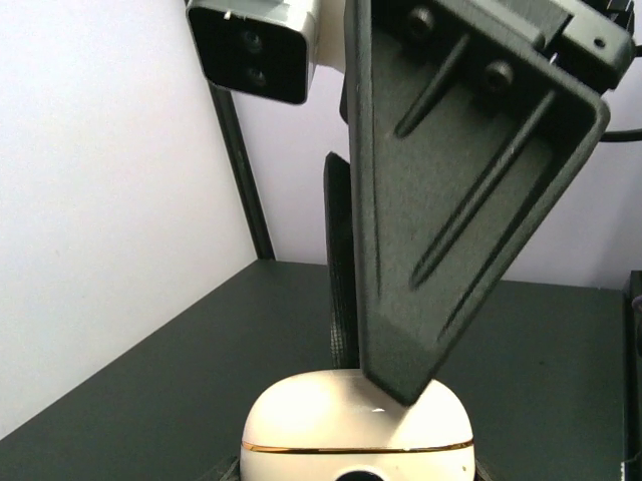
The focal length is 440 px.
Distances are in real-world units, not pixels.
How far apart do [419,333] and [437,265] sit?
14 mm

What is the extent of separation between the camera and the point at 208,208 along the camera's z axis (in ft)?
2.909

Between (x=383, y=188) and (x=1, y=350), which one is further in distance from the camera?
(x=1, y=350)

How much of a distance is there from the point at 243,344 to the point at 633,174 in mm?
617

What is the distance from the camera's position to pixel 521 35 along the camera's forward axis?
9.2 centimetres

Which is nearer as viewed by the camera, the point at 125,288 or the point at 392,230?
the point at 392,230

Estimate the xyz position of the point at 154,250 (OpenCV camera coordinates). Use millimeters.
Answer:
(-287, 17, 786)

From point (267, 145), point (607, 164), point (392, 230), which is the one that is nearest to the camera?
point (392, 230)

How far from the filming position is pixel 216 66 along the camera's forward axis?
0.507ft

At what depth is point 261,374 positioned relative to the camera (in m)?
0.604

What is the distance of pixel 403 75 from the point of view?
0.316 ft

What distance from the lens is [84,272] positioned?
68.7 centimetres

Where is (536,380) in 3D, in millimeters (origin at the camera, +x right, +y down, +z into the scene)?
(247, 161, 479)

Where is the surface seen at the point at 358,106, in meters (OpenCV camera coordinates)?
(0.008, -0.028, 0.091)

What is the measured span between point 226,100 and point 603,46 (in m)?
0.850

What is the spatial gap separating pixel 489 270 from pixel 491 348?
513 mm

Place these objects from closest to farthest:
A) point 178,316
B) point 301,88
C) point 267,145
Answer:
point 301,88, point 178,316, point 267,145

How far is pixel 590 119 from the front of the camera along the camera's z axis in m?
0.087

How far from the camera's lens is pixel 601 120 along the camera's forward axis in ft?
0.281

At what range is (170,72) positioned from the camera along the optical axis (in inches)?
31.59

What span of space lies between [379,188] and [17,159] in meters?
0.670

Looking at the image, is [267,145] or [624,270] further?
[267,145]

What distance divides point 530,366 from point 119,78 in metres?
0.736
